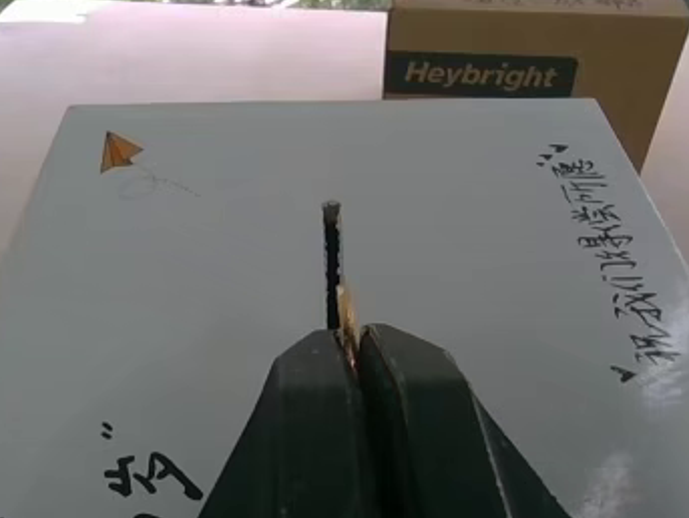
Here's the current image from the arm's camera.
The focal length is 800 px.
| 3D dist the spot at [683, 508] to the spot at [264, 143] (cm) | 10.1 |
| camera-to-spot at [119, 324] distance (cm) | 12.6 |
| the spot at [563, 223] to the spot at [121, 245] dist (cm) | 8.0 |
| the spot at [264, 143]/the spot at [121, 245] closer to camera | spot at [121, 245] |
| deeper object, the spot at [511, 39] vs the spot at [683, 508] | spot at [511, 39] |
| dist the spot at [119, 324] to the spot at [615, 282] (cm) | 8.3 |
